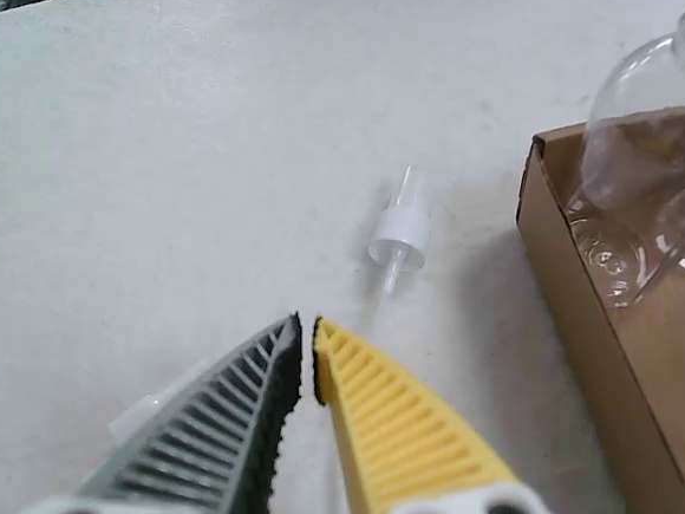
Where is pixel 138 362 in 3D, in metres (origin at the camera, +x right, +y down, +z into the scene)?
(-0.083, 0.043, 0.220)

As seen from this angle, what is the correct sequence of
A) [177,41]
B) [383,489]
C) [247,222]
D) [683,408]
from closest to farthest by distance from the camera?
1. [383,489]
2. [683,408]
3. [247,222]
4. [177,41]

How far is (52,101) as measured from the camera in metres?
0.317

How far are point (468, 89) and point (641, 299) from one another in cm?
13.5

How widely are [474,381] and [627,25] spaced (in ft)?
0.704

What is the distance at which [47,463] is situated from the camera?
7.97 inches

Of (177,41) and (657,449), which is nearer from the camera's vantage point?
(657,449)

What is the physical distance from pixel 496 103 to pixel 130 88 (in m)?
0.208

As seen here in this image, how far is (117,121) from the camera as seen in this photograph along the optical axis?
0.981 feet

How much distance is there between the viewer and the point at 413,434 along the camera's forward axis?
3.79 inches

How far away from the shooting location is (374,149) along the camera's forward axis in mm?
262

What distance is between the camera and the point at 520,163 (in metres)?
0.245

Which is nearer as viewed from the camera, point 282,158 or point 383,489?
point 383,489

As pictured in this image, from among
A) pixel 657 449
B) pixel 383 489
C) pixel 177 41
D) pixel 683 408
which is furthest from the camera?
pixel 177 41

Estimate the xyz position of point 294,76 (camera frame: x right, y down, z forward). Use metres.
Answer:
(-0.027, -0.101, 0.299)

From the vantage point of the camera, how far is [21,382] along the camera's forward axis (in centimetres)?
22.2

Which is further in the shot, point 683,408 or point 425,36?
point 425,36

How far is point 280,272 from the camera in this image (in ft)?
0.763

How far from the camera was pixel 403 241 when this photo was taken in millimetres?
213

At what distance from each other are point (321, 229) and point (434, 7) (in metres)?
0.164

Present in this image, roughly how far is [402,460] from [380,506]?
0.010m

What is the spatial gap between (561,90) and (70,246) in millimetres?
252

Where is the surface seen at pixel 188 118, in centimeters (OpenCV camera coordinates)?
(-8.4, -7.6, 29.2)
